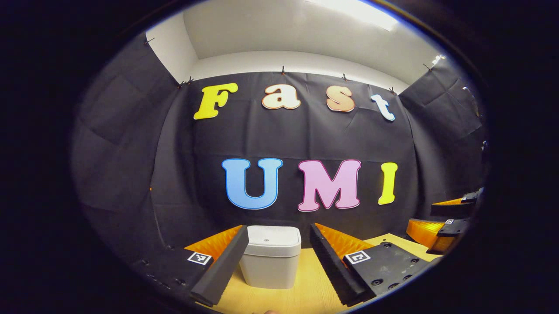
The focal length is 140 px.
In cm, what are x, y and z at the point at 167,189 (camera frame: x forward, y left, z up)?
(64.6, 69.3, -20.1)

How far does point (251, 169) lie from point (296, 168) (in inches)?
9.44

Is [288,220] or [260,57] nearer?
[288,220]

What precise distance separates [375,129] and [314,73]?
2.138 feet

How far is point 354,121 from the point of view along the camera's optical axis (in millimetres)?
748

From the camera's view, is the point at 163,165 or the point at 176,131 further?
the point at 176,131

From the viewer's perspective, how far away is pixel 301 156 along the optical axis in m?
0.730

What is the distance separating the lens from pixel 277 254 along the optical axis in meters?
0.312

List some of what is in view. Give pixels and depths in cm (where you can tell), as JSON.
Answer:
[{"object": "small white garbage bin", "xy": [271, 260], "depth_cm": 31.1}, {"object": "wooden desktop", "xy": [305, 290]}]

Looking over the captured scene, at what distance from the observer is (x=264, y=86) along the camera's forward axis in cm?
81.8

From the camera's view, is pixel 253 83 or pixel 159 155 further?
pixel 253 83

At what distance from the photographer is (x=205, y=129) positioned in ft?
2.561

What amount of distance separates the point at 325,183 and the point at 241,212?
49.6 centimetres

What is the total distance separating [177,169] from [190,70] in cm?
125.2

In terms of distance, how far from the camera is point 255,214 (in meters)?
0.717

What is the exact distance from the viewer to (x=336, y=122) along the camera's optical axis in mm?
755

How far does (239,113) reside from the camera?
0.777 metres

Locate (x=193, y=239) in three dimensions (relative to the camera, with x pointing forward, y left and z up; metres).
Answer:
(0.656, 0.569, -0.587)
